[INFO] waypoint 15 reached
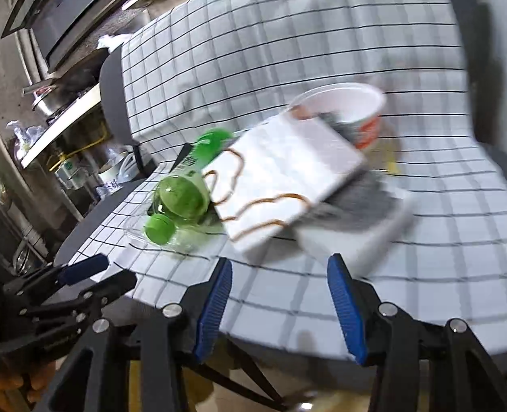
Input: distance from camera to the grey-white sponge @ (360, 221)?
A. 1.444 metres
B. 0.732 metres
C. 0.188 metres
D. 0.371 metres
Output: C
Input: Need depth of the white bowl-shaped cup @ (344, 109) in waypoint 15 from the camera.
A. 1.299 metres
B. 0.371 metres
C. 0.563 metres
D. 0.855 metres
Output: B
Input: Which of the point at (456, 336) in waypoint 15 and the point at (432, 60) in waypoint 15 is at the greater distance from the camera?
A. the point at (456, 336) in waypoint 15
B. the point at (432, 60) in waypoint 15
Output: B
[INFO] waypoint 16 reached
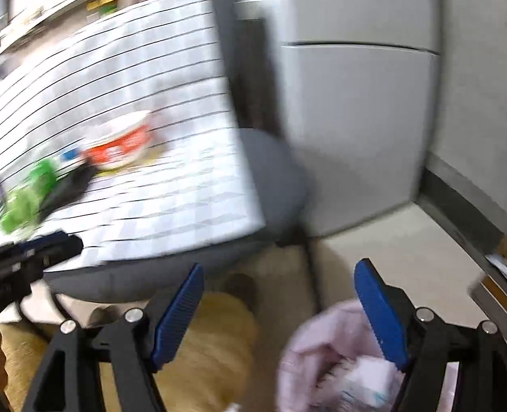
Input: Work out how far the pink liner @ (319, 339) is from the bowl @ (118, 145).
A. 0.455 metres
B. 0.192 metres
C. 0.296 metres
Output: A
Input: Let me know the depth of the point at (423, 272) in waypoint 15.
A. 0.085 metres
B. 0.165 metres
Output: B
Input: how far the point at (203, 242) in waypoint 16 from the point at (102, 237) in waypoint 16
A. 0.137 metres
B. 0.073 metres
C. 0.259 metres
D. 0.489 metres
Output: A
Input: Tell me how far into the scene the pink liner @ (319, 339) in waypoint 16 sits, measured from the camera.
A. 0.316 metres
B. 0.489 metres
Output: A
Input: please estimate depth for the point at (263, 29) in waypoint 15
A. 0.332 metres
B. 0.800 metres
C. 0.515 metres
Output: A
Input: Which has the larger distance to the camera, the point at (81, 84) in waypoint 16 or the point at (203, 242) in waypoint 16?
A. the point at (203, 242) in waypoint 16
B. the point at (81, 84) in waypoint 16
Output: B
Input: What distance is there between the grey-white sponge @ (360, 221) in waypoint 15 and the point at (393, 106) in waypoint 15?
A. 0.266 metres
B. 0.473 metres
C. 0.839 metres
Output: A
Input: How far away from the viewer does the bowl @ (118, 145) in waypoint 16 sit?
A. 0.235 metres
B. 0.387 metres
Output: B
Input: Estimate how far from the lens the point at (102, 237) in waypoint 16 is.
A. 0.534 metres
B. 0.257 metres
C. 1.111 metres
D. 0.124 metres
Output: B
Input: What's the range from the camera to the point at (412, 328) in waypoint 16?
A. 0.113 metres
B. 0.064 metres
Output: B
